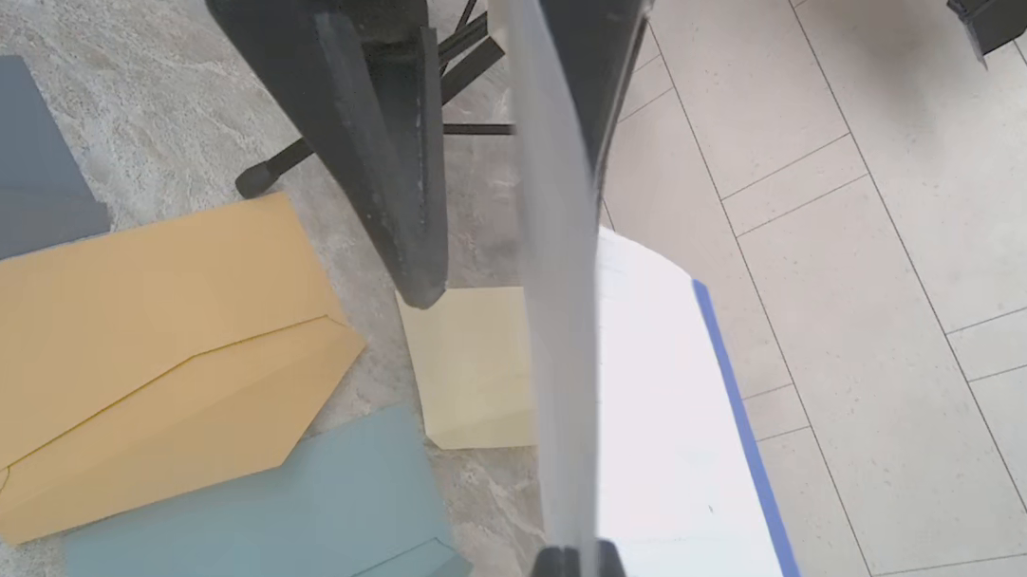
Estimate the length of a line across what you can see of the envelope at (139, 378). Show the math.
True size ≈ 14.4 cm
Edges: (99, 239), (173, 495)
Apparent size = √((173 − 99)² + (495 − 239)²) = 266 px
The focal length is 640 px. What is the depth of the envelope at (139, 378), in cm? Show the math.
Depth = focal length × true size / apparent size = 640 × 14.4 / 266 = 34.6 cm
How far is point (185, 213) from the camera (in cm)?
42.1
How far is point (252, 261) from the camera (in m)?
0.441
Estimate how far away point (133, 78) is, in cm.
43.0
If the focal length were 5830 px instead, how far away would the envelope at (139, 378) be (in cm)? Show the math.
Depth = focal length × true size / apparent size = 5830 × 14.4 / 266 = 315.6 cm
